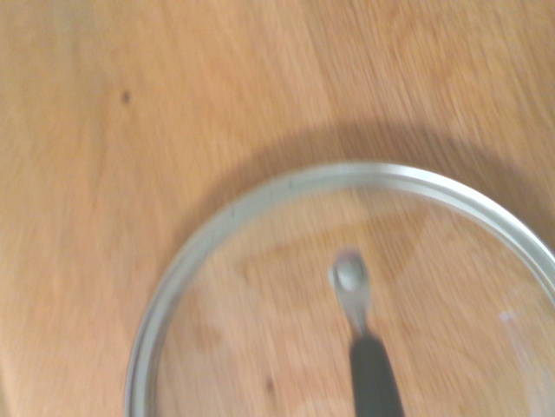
Quick one: depth of point (358, 29)? I need it in mm. Leave out the unit.
188
please estimate depth for point (257, 327)
I need it in mm. Leave out the unit.
185
distance from camera to point (77, 122)? I need it in mm. Leave out the unit.
193
So how far is point (349, 116) from point (95, 392)? I need it in mm. Leave out the unit.
133
Is point (95, 392) less than 400 mm away from where the picture was taken? (Y/N)
Y
Say the depth of point (349, 116). I need it in mm. Leave out the unit.
187
